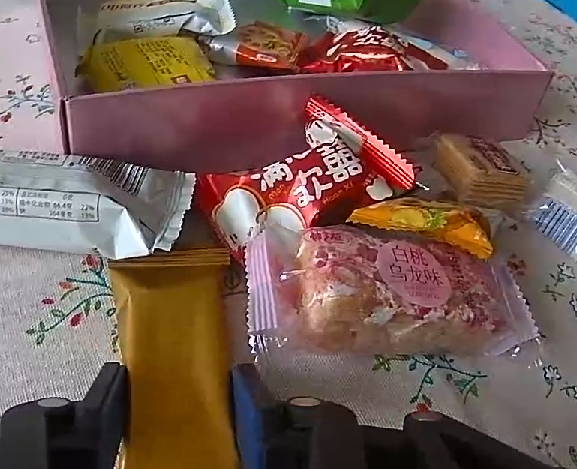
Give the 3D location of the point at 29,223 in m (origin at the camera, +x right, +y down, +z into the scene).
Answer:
(-0.086, -0.004, 0.172)

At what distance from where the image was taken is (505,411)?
0.176m

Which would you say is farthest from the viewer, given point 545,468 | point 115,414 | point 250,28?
point 250,28

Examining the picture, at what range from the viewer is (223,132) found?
21.0 cm

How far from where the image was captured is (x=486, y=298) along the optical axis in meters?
0.182

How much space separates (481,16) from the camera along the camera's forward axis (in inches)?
12.32

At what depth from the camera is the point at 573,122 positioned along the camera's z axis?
1.086 feet

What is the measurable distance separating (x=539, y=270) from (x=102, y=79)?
211 mm

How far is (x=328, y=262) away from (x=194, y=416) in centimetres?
6.2

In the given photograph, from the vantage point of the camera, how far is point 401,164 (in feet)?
0.655

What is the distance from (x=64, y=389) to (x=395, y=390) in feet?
0.341

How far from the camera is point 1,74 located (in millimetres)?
258

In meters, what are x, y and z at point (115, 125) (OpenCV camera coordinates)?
(-0.060, -0.039, 0.189)

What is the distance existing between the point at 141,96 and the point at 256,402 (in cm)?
11.7

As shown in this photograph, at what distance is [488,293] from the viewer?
0.603 feet

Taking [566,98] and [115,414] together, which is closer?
[115,414]

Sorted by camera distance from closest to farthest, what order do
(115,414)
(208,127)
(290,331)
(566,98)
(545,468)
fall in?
(545,468) → (115,414) → (290,331) → (208,127) → (566,98)

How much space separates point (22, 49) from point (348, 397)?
25.2 centimetres

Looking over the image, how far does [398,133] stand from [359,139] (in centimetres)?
5.4

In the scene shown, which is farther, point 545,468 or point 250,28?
point 250,28

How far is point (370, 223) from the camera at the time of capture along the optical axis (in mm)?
186

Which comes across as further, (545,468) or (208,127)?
(208,127)

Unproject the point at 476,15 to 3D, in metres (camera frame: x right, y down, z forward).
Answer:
(0.121, -0.134, 0.316)
